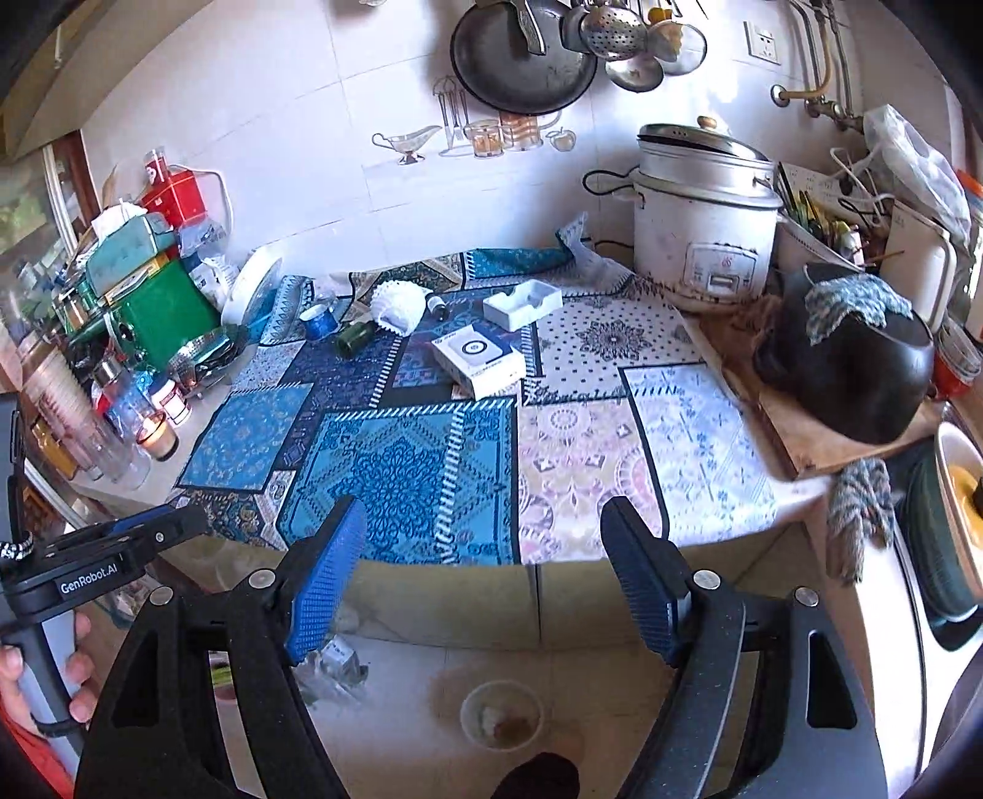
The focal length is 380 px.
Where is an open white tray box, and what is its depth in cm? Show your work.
Position in the image: (521, 304)
Endpoints: (487, 320), (560, 289)
Apparent size = sqrt((560 - 487)^2 + (320 - 289)^2) = 79 px
Real size ≈ 12.5 cm
Distance from the camera = focal length * real size / apparent size = 380 * 12.5 / 79 = 60.1 cm
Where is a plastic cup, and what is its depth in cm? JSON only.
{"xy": [501, 713], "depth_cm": 63.5}
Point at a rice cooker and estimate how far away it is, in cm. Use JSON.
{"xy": [700, 228], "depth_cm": 40.2}
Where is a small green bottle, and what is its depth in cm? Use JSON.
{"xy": [354, 337], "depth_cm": 55.4}
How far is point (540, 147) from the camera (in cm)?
55.2
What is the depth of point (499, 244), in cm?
68.7
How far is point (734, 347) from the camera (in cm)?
42.2
